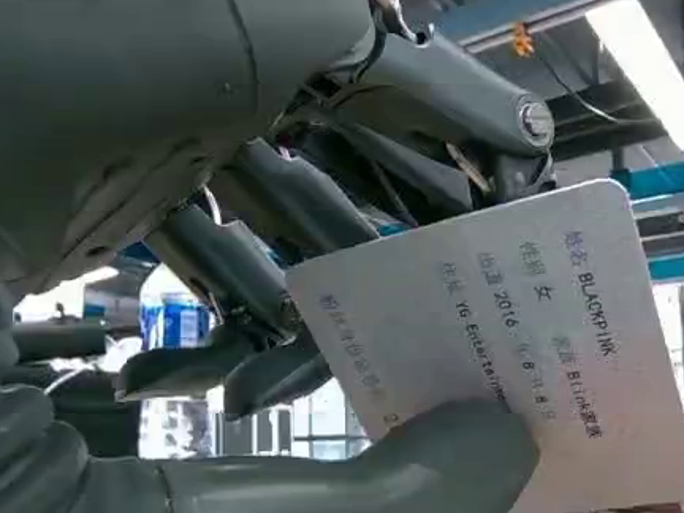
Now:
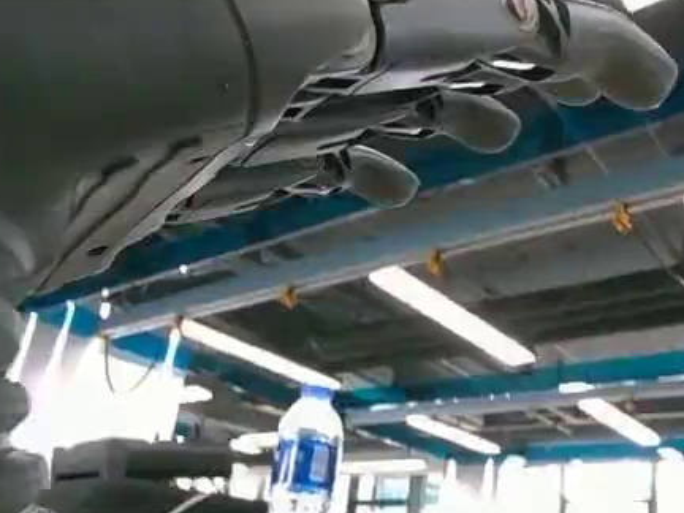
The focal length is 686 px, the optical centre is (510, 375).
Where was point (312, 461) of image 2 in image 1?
[181, 328]
